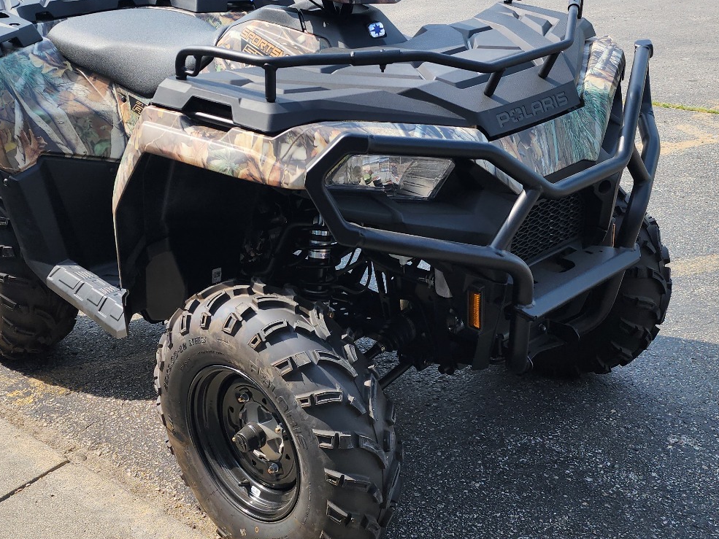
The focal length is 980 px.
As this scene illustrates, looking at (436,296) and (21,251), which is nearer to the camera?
(436,296)

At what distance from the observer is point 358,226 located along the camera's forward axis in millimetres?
2318

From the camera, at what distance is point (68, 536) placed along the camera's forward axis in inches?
114

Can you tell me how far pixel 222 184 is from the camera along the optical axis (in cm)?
301

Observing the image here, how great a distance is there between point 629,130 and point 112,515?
1.89 metres

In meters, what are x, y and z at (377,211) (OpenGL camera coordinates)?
(0.04, 0.14, -2.37)

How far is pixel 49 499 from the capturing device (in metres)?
3.07

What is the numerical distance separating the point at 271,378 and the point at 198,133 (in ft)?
2.14

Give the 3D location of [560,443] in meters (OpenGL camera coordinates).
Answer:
(0.67, -0.57, -3.27)

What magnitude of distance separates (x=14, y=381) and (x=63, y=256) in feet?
2.24

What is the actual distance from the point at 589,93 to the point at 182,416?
144cm

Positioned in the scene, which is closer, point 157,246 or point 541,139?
point 541,139

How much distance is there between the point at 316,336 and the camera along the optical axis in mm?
2413

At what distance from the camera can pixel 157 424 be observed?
3.48 metres

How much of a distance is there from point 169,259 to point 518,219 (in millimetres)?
1216

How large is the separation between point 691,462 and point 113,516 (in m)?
1.81

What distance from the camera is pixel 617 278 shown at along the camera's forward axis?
2.85 m

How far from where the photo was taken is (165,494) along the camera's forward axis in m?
3.10

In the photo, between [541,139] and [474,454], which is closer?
[541,139]

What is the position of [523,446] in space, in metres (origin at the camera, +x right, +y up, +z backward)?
(0.54, -0.58, -3.26)

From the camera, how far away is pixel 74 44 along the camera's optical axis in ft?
10.7
